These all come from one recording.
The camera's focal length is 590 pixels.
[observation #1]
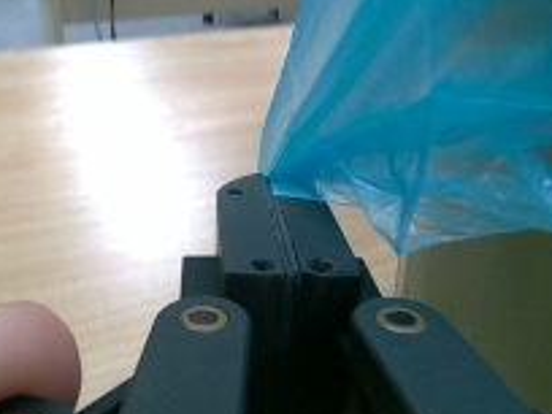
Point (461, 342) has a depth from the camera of 7.1 cm.
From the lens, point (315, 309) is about 8.2 cm away.
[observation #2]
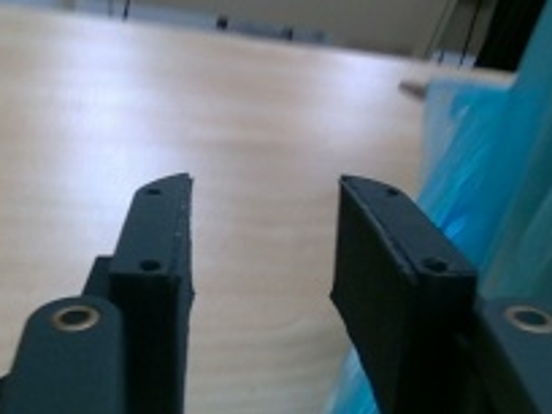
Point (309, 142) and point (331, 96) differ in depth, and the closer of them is point (309, 142).
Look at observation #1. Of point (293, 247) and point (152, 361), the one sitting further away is point (293, 247).
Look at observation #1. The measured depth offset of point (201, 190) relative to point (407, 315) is 25.1 cm.
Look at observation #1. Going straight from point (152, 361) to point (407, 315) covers 3.3 cm.
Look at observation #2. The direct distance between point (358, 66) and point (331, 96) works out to 9.8 cm.
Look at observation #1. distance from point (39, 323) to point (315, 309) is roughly 3.6 cm
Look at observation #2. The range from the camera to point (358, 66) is 54.8 cm.
